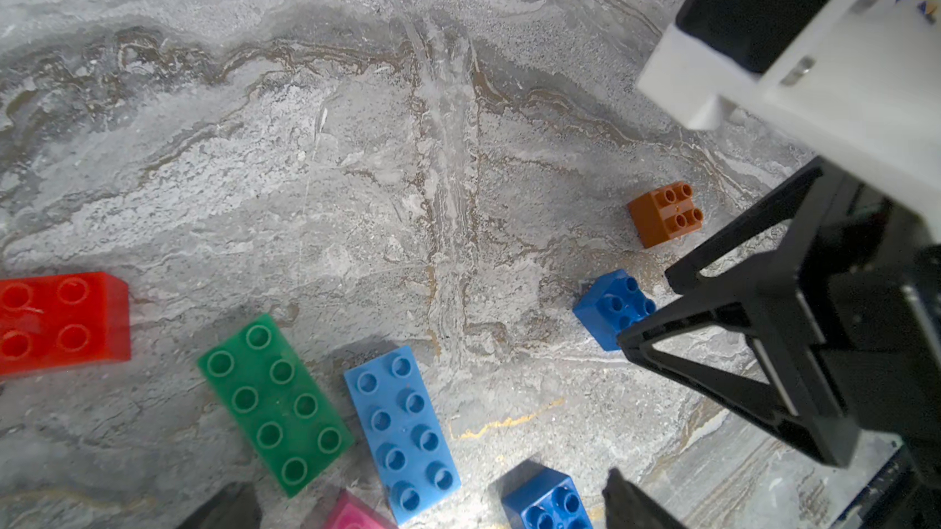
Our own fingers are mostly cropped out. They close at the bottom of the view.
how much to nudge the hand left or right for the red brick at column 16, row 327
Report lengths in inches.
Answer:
My estimate is 5.8 in to the left.
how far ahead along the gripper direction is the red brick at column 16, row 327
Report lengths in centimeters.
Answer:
Around 5.0 cm to go.
